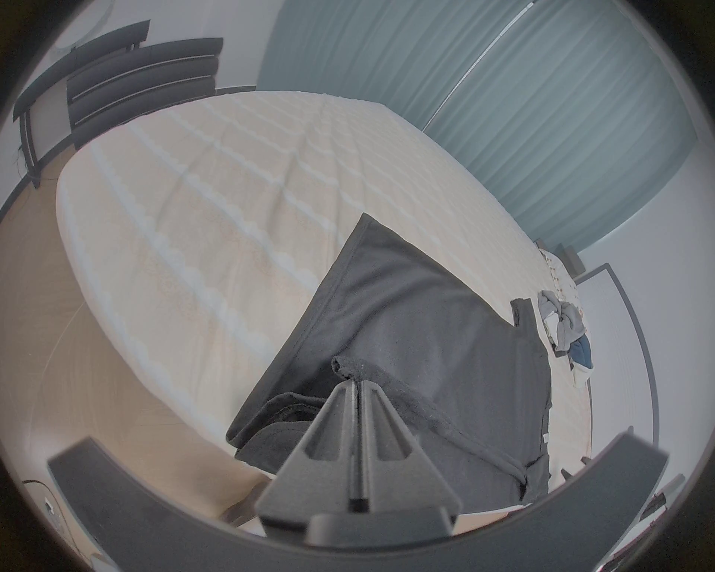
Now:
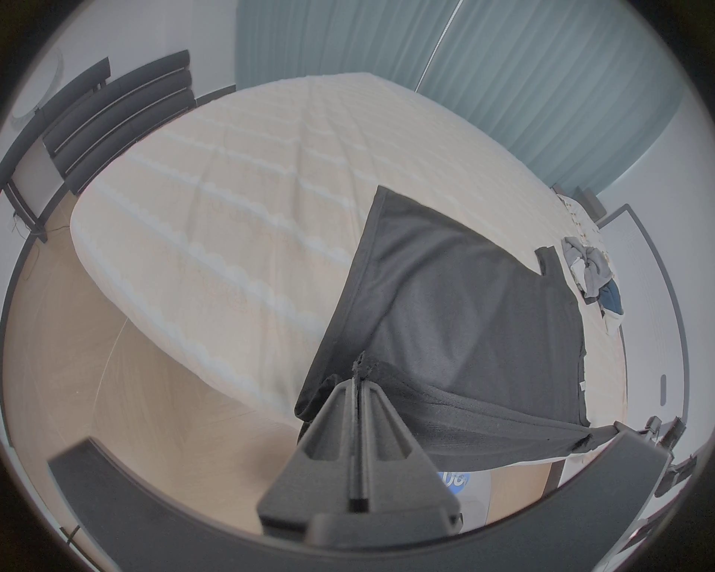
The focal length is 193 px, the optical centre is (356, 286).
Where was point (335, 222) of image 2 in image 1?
[310, 243]
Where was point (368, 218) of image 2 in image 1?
[346, 244]
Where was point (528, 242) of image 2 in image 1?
[505, 292]
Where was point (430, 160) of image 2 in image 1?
[421, 198]
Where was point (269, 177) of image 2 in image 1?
[255, 183]
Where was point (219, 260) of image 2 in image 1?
[180, 258]
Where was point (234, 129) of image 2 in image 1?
[236, 127]
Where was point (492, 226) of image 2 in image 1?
[472, 272]
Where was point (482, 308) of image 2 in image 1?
[449, 355]
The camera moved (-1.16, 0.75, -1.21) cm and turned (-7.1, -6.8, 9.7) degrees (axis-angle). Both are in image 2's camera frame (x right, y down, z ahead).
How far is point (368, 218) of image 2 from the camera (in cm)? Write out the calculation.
Same point in image 1: (346, 244)
Lens distortion: small
Corrected for the turn = (346, 244) rotated by (7.1, 6.8, -9.7) degrees = (360, 219)
Disparity in x = 360 − 368 = -8 px, too small to triangulate
Estimated depth ≈ 23.1 cm
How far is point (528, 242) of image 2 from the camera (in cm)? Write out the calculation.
Same point in image 1: (505, 292)
Lens distortion: too large to triangulate
Estimated depth ≈ 35.8 cm
